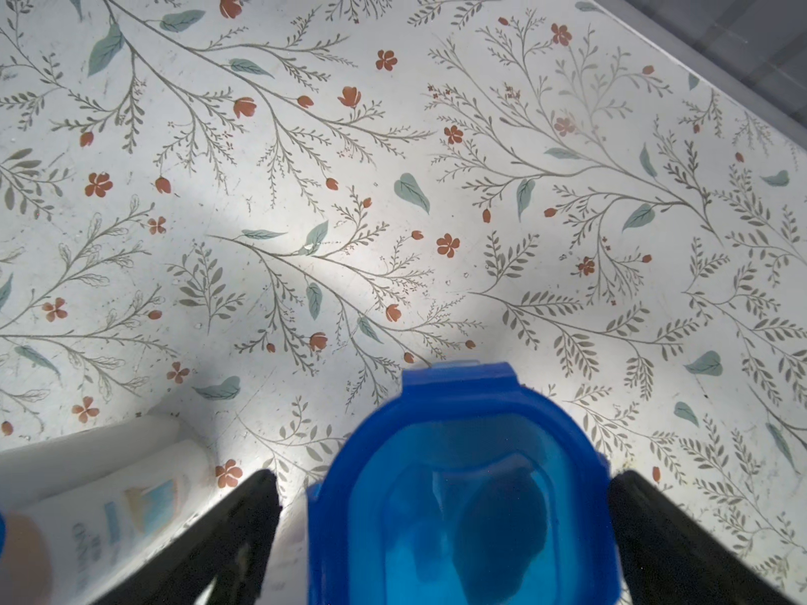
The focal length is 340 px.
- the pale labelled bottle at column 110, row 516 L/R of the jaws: left
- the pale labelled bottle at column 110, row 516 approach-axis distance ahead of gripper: 2.2 cm
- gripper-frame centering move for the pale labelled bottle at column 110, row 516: left by 13.8 cm, down by 4.8 cm
